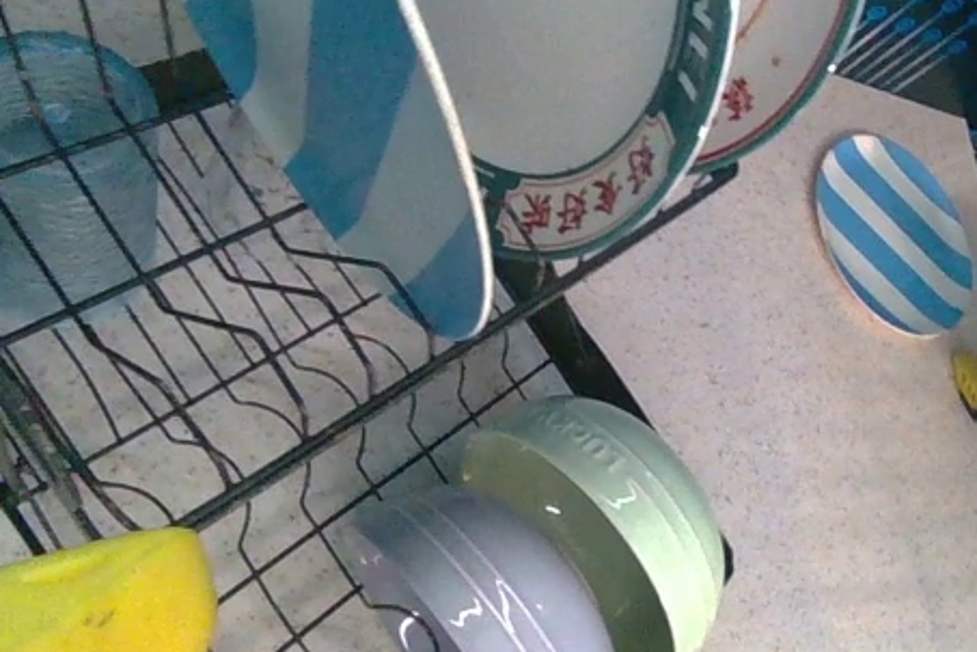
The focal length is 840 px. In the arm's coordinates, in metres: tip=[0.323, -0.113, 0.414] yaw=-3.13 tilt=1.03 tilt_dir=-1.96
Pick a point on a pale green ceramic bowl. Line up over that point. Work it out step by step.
Pale green ceramic bowl: pixel (583, 467)
Spot straight below the gripper: (184, 638)
Offset right in the image ≈ 0.129 m
Offset up in the image ≈ 0.071 m
Image right, in the arm's axes = (cos(yaw), sin(yaw)) = (cos(-3.13), sin(-3.13)) = (-1.000, -0.012)
Image up, in the arm's axes = (-sin(yaw), cos(yaw)) = (0.012, -1.000)
Move = offset right × image right + offset up × image up = 0.129 × (-1.000, -0.012) + 0.071 × (0.012, -1.000) = (-0.128, -0.073) m
Goal = tip + move = (0.323, -0.113) + (-0.128, -0.073) = (0.195, -0.186) m
Distance to move = √((-0.128)² + (-0.073)²) = 0.147 m
Lined up before the move (within 0.02 m)? 0.147 ≥ 0.02, so no
